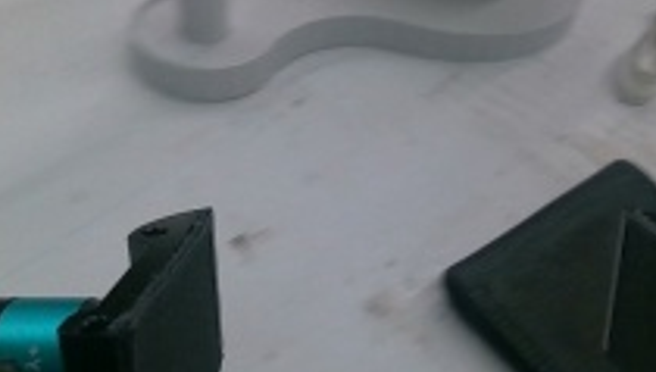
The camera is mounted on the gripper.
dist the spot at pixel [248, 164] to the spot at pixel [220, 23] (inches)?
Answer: Roughly 2.4 in in a straight line.
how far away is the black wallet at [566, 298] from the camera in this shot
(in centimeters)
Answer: It's roughly 21.8 cm from the lens.
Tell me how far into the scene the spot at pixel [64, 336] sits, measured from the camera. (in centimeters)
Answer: Looks like 7.4 cm.
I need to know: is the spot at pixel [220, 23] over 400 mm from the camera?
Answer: no
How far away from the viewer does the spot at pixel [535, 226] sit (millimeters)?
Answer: It's about 237 mm away.
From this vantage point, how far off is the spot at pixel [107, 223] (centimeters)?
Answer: The spot at pixel [107, 223] sits about 23.0 cm away.
